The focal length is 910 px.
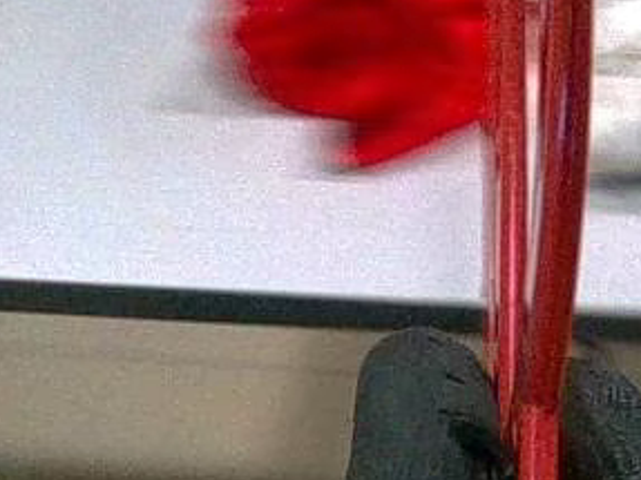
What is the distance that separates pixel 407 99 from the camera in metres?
0.45

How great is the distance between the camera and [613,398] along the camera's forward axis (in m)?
0.07

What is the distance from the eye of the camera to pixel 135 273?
373mm

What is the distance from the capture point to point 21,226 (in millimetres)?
413

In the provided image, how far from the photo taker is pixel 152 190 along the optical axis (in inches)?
17.00

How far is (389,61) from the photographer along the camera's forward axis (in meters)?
0.47

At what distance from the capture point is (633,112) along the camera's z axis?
1.257 ft

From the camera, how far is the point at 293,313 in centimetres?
35.5

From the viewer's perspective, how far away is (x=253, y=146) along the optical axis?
18.27 inches
